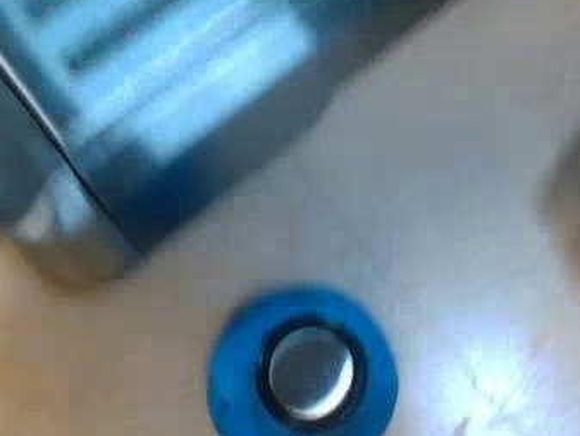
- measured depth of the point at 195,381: 28.5 cm.
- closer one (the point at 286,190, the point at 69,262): The point at 69,262.
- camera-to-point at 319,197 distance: 29.2 cm.
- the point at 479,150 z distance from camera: 29.5 cm.
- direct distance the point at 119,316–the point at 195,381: 2.7 cm.
